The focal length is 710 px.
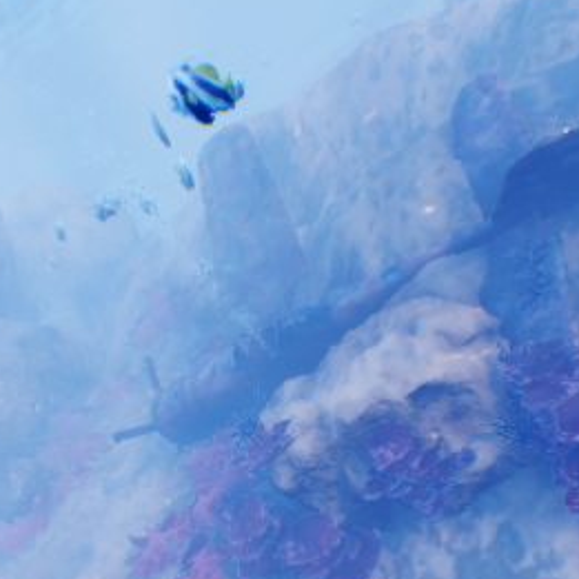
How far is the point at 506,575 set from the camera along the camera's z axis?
29.7 ft

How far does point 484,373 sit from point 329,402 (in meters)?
2.29

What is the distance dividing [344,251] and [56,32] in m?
48.3

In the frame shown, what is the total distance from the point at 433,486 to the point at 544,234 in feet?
13.2

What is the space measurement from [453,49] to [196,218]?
34.2ft

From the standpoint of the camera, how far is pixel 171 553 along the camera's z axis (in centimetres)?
1298

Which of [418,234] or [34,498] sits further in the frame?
[34,498]

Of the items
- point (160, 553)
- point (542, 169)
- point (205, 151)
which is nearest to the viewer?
point (542, 169)

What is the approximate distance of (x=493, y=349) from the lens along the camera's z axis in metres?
10.7

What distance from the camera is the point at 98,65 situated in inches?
2226

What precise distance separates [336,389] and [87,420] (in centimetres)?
1227

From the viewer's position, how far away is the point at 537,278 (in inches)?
413

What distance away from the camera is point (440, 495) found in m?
9.72

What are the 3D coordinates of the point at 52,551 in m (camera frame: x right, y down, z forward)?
(-5.74, 6.31, 15.91)

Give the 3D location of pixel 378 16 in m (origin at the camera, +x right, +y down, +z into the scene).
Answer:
(4.88, -14.89, 45.09)

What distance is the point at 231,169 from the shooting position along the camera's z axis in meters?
17.8

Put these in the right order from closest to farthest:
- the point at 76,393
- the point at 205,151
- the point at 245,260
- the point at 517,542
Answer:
the point at 517,542 < the point at 245,260 < the point at 205,151 < the point at 76,393

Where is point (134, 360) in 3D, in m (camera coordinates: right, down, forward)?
(-5.12, 2.44, 22.99)

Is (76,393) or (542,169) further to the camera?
(76,393)

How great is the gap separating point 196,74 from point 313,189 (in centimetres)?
1362

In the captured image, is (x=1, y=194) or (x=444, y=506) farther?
(x=1, y=194)

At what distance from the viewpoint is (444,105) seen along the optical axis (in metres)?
16.0

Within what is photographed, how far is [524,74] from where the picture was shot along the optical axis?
13717 mm
